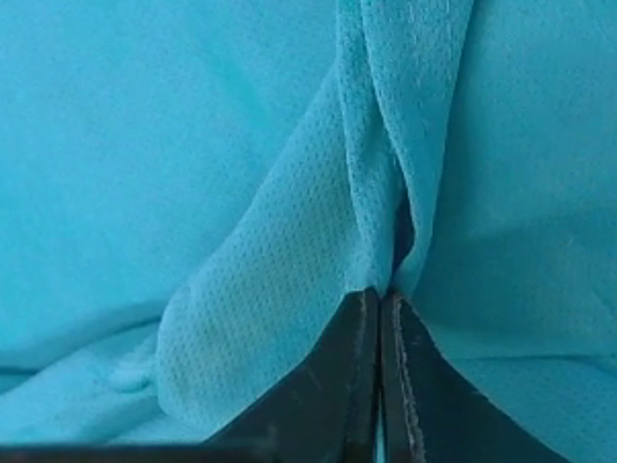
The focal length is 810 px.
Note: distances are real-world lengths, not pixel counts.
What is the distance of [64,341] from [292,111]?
8.7cm

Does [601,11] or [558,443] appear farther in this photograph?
[558,443]

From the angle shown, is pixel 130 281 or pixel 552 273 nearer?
pixel 552 273

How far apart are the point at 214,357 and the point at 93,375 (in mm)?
46

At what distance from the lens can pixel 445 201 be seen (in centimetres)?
14.4

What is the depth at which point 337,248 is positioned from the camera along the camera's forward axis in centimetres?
14.8

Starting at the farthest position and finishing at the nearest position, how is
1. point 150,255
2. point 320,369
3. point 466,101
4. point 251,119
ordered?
point 150,255
point 251,119
point 466,101
point 320,369

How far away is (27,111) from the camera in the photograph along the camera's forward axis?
177 millimetres

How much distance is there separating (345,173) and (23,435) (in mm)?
113

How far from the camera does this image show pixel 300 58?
0.149m

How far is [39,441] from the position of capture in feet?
0.663

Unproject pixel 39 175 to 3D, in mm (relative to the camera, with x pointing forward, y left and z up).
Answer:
(183, 59, 13)

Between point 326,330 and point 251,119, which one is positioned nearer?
point 326,330

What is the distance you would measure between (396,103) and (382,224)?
2.2 cm

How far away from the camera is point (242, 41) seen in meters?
0.152

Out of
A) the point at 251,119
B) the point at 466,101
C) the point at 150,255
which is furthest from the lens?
the point at 150,255

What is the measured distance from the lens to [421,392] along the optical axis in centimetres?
9.5

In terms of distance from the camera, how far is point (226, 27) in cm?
15.2

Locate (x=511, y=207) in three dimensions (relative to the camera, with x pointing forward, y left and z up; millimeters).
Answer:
(140, -36, 4)

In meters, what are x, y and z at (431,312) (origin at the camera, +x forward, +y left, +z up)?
(0.154, -0.024, -0.016)

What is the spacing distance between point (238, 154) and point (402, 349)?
0.218 ft

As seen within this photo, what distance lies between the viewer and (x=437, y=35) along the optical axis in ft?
0.422

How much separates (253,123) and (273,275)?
0.099ft
